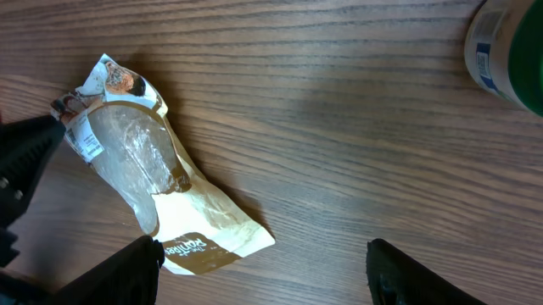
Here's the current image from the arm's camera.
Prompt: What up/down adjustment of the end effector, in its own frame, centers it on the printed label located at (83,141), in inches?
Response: Down: 0.8 in.

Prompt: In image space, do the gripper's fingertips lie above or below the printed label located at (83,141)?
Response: Below.

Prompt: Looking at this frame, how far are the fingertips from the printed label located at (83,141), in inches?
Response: Around 8.8 in.

